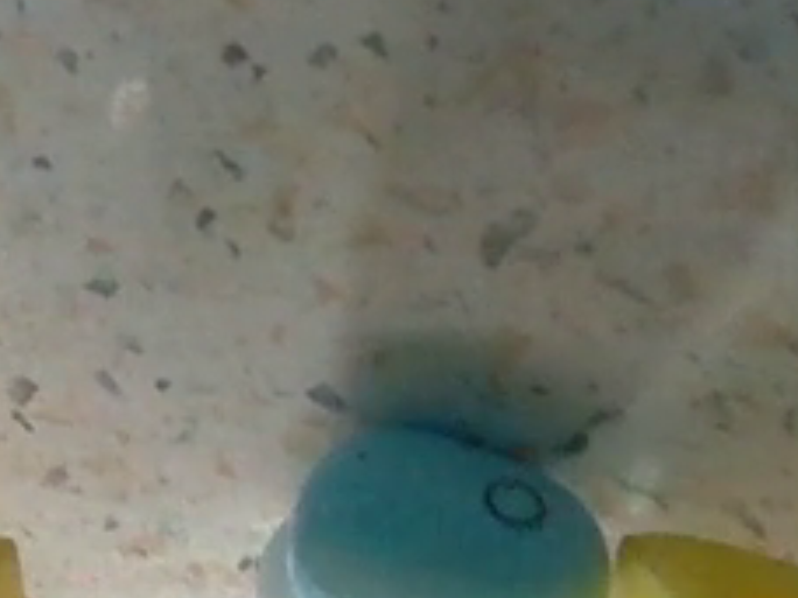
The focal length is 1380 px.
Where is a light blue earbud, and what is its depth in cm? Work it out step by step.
Pixel: (435, 564)
Edge pixels: (275, 538), (606, 592)
Size in the image = √((606 - 275)² + (592 - 538)²) = 335 px
Physical size ≈ 2.3 cm
Depth = focal length × physical size / size in the image = 1380 × 2.3 / 335 = 9.5 cm
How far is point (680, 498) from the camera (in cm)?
9.2
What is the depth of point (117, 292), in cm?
9.8
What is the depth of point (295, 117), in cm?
8.4
